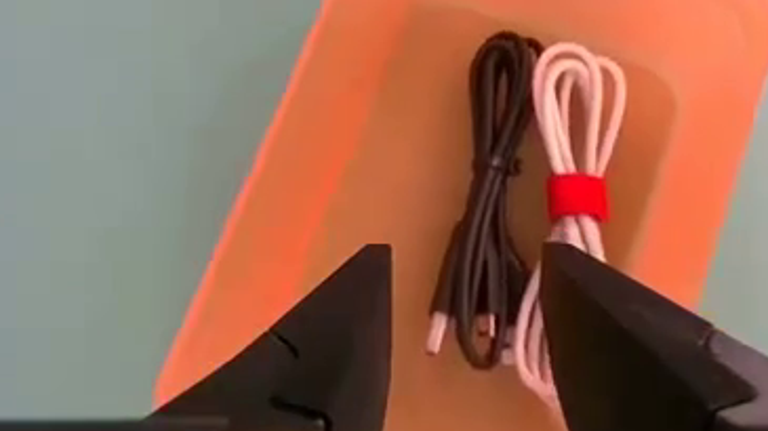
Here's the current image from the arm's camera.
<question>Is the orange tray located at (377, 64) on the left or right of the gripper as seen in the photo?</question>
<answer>My answer: left.</answer>
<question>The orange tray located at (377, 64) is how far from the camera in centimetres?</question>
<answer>Estimated at 26.6 cm.</answer>
